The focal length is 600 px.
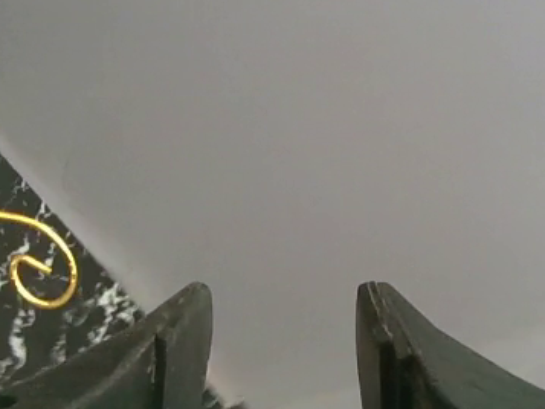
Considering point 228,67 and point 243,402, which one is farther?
point 243,402

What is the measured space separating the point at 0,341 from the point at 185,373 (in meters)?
0.56

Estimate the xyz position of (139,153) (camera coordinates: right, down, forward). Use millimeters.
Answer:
(-155, -60, 722)

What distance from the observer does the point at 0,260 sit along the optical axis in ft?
2.14

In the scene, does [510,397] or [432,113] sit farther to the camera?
[432,113]

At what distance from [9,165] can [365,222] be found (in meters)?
0.42

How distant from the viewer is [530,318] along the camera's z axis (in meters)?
0.78

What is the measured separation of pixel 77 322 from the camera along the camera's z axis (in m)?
0.71

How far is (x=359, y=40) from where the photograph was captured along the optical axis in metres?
0.62

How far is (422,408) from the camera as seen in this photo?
0.08m

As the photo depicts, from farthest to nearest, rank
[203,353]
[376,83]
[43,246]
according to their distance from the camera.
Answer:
[43,246], [376,83], [203,353]

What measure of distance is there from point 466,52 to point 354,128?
14.4cm

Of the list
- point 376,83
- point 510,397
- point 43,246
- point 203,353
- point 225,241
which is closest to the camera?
point 510,397

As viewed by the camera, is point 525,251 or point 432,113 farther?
point 525,251

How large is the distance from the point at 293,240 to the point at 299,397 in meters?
0.29

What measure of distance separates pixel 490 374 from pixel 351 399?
806 millimetres

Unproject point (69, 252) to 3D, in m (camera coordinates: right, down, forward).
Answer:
(-0.245, 0.059, 0.744)

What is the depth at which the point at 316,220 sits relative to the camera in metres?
0.74

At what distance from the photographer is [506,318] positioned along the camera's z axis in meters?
0.78

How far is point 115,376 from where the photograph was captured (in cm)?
8.9

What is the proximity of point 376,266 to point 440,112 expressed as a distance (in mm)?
221

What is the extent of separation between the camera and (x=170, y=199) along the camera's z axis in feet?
2.46

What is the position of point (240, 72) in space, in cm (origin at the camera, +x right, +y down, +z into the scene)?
(-3.4, -14.2, 65.7)
